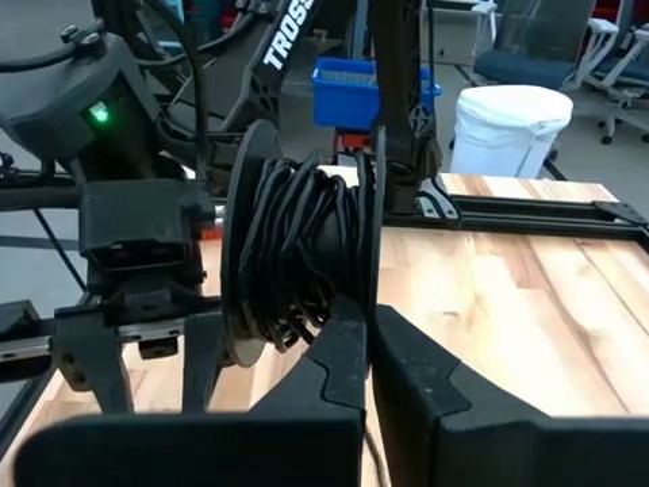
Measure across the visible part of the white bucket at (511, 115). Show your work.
Real span ≈ 36.8 cm
Edge pixels: (456, 126), (556, 134)
Span in pixels = √((556 − 456)² + (134 − 126)²) = 100 px
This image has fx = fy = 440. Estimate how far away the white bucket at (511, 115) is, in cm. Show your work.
Depth = focal length × real span ÷ span in pixels = 440 × 36.8 ÷ 100 = 161.9 cm
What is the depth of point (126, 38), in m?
0.485
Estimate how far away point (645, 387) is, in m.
0.434
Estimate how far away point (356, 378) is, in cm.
6.7
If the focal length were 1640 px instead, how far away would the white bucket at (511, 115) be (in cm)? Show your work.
Depth = focal length × real span ÷ span in pixels = 1640 × 36.8 ÷ 100 = 603.5 cm
